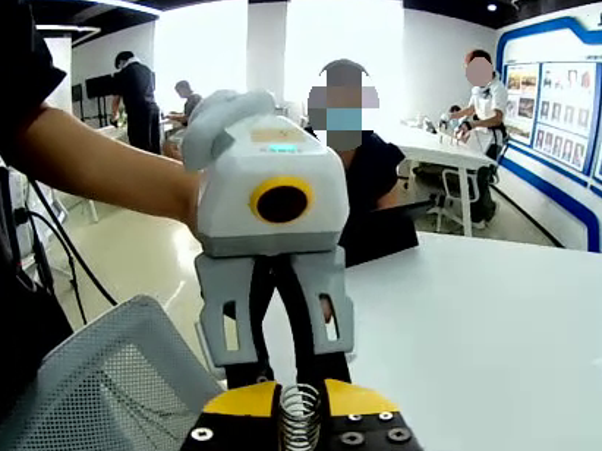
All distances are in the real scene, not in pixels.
Q: How far are pixel [522, 68] and pixel [139, 44] from each other?
A: 592cm.
Q: Is pixel [522, 68] or is pixel [440, 38] the farther one from the camera?
A: Pixel [440, 38].
Q: How distant is pixel [153, 434] from pixel [66, 381]?
A: 10cm.
Q: Where along the depth axis is pixel [232, 182], counting from the camera?
A: 13cm.
Q: which one is more distant pixel [66, 381] or pixel [139, 44]
A: Pixel [139, 44].
Q: How far is pixel [440, 38] to pixel [232, 182]?
A: 485cm.
Q: What's the range from the camera to pixel [153, 434]?
A: 23cm.
Q: What depth does the camera see pixel [356, 46] at?
A: 385cm.
